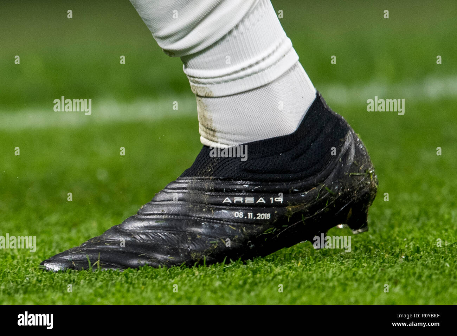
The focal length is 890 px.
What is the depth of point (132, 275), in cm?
69.6
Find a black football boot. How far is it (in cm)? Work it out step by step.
Position in the image: (244, 202)
Endpoints: (48, 269), (368, 156)
Size in the image = √((368 − 48)² + (269 − 156)²) = 339 px
Actual size ≈ 28.0 cm
Distance = focal length × actual size / size in the image = 890 × 28.0 / 339 = 73.5 cm
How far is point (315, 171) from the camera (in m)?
0.738
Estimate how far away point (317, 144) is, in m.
0.742
